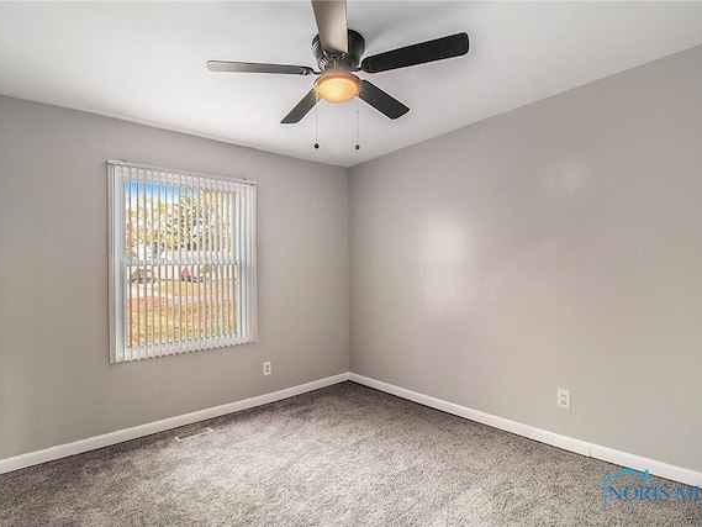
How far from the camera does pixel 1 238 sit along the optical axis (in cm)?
250

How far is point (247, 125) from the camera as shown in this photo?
3.20 meters

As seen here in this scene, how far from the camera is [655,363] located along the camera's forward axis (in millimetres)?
2408

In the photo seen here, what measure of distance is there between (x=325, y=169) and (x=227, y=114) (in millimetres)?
1526

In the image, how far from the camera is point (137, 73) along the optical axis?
235 cm

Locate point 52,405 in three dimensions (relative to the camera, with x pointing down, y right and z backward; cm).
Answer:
(98, -205, -266)

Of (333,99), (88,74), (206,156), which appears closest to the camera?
(333,99)

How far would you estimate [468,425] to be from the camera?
3.22m

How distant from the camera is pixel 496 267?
3.19 meters

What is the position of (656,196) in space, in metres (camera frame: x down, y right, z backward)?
(-0.40, 1.81, -2.40)

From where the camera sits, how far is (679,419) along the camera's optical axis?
2332 mm

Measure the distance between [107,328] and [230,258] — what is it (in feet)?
3.65

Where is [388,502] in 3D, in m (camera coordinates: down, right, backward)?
(1.31, 0.20, -2.17)

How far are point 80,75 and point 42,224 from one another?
3.40ft

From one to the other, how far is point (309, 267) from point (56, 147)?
2.35m

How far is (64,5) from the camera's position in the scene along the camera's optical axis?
174cm

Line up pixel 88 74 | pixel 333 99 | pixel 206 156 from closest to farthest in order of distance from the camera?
pixel 333 99, pixel 88 74, pixel 206 156

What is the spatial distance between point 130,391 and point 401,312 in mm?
2457

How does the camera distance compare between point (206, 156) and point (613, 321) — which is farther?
point (206, 156)

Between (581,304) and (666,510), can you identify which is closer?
(666,510)

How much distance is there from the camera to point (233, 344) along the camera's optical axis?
3596 mm

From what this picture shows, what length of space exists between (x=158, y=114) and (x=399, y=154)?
219 centimetres

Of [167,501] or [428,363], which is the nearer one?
[167,501]
